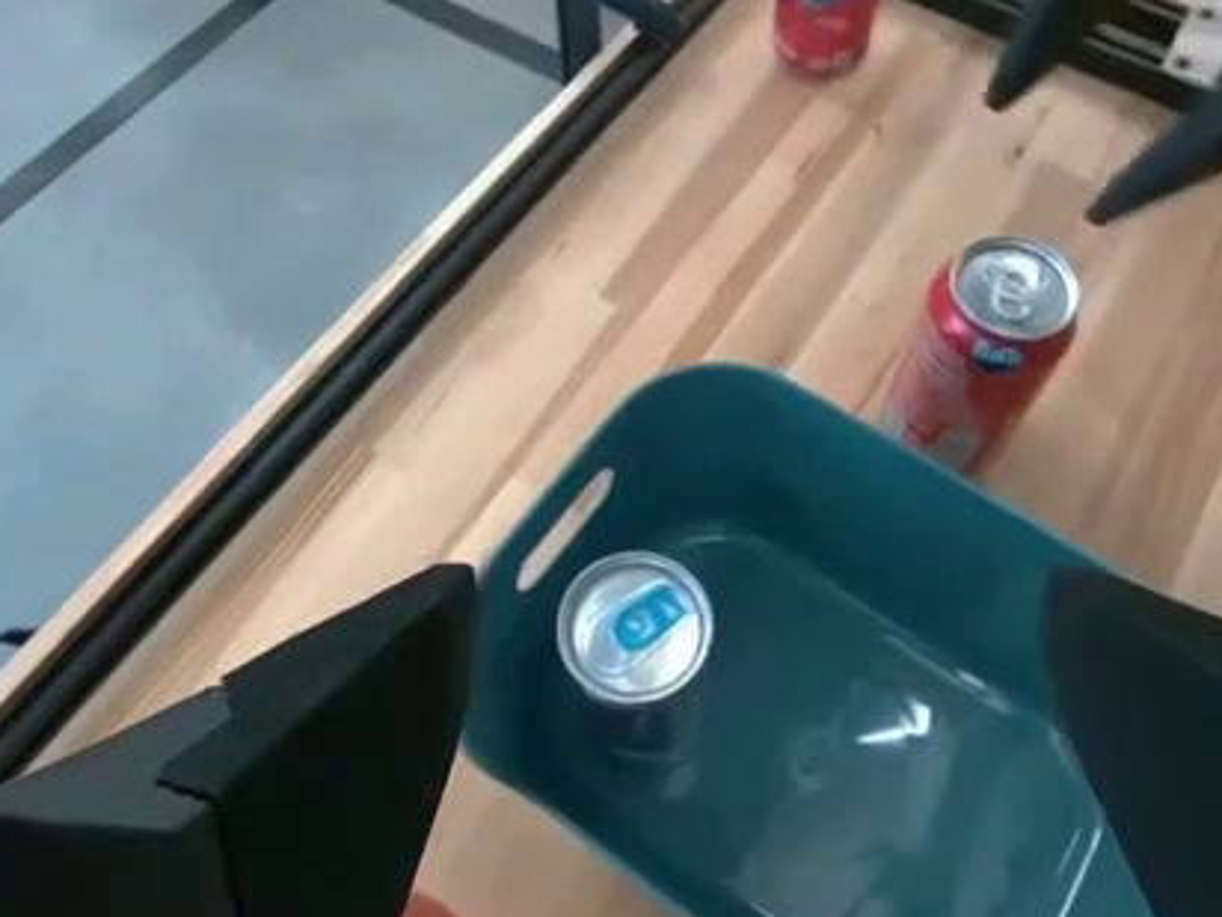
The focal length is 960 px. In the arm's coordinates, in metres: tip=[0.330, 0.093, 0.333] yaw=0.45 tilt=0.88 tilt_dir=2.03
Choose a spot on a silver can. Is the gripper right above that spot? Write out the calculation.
Silver can: pixel (633, 630)
Where the gripper would land: (720, 895)
Offset right in the image: about -0.030 m
Offset up in the image: about 0.068 m
Image right, in the arm's axes = (cos(yaw), sin(yaw)) = (cos(0.45), sin(0.45)) = (0.900, 0.435)
Image up, in the arm's axes = (-sin(yaw), cos(yaw)) = (-0.435, 0.900)
Move = offset right * image right + offset up * image up = -0.030 * (0.900, 0.435) + 0.068 * (-0.435, 0.900) = (-0.057, 0.048) m
Target = tip + move = (0.330, 0.093) + (-0.057, 0.048) = (0.273, 0.141) m
Distance to move = sqrt((-0.057)^2 + 0.048^2) = 0.075 m
Lined up (within 0.02 m)? 0.075 >= 0.02, so no
